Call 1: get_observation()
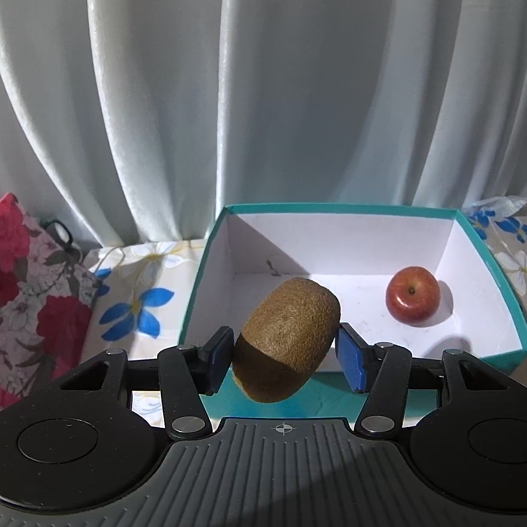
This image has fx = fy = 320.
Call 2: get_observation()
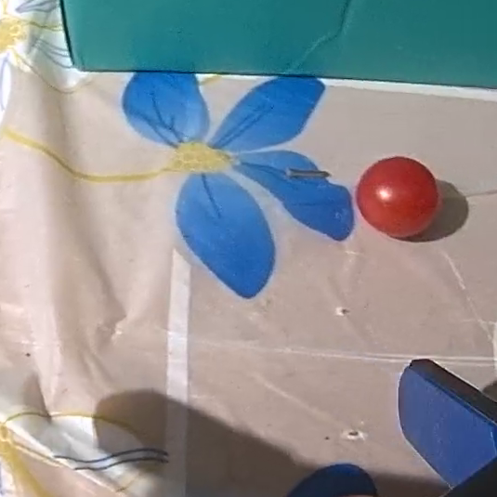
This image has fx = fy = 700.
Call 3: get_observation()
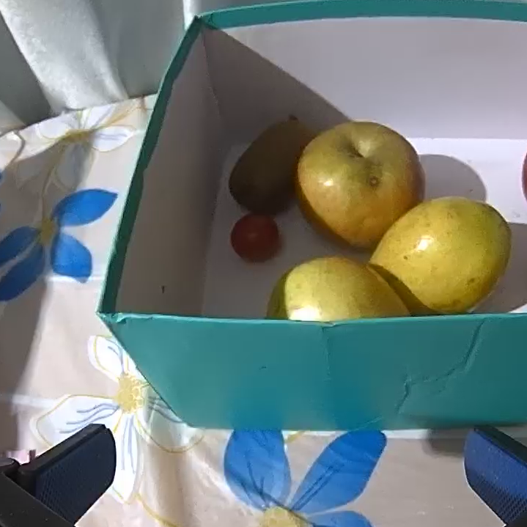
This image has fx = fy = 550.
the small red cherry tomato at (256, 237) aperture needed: 1.1 inches.
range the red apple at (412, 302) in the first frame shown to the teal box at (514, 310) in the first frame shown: 4.6 inches.
